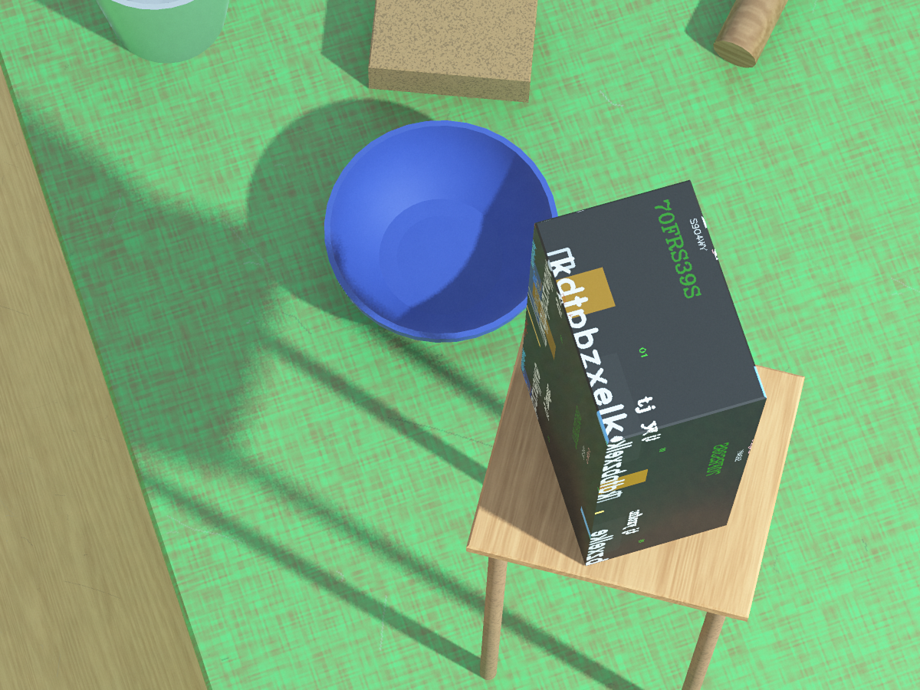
Camera distance of the box near x=639, y=371? Report lengths in metres. Leave out the unit.
=> 1.26
Can you estimate how far the bowl near x=437, y=230 is from the box near x=639, y=371? Report lengths in metres. Leave out the unit.
=> 0.49
What's the distance from my viewpoint to the point at x=645, y=453? Report lengths in metres. Leave out the unit.
=> 1.28
From the viewpoint of this shot, is the bowl near x=437, y=230 under 2.5 m away? Write 1 for yes and 0 for no.
=> 1
In this picture, how far from the camera is the point at x=664, y=162? Report lengths in metres. Leave out the unit.
=> 1.76
